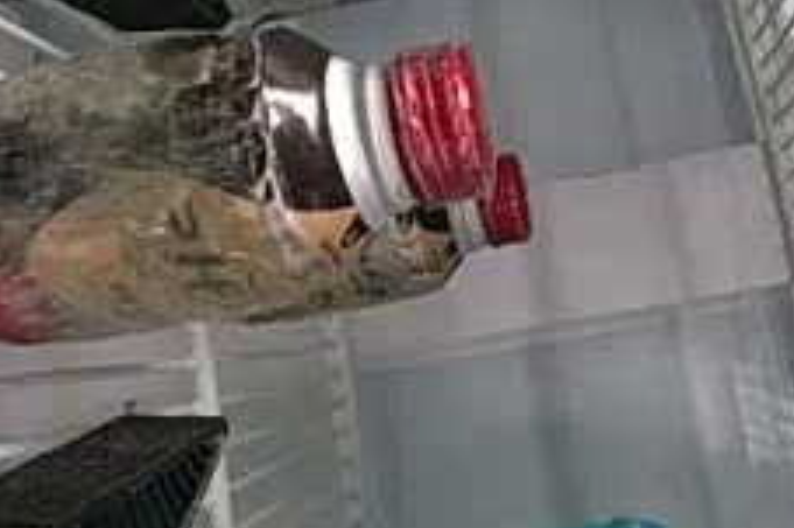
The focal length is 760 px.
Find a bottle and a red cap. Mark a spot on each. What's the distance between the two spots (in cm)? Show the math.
Bottle: pixel (145, 183), depth ~ 15.8 cm
Red cap: pixel (438, 99), depth ~ 16.5 cm
Offset across the image ~ 6.4 cm
Depth offset = 16.5 - 15.8 = 0.7 cm
Straight-line distance = sqrt(offset across the image**2 + depth offset**2) = sqrt(6.4**2 + 0.7**2) = 6.4 cm
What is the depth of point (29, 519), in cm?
11.2
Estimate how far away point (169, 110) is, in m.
0.16
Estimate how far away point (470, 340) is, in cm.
45.6
